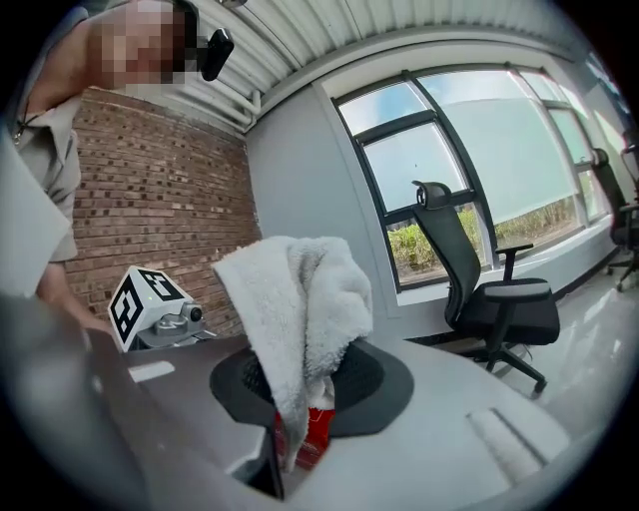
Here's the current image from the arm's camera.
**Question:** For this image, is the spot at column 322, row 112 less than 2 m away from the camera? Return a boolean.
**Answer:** True

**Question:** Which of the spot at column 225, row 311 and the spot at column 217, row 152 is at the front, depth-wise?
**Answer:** spot at column 225, row 311

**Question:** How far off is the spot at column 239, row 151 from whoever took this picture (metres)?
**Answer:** 1.47

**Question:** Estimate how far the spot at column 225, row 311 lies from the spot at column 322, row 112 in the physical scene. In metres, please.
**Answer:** 1.95

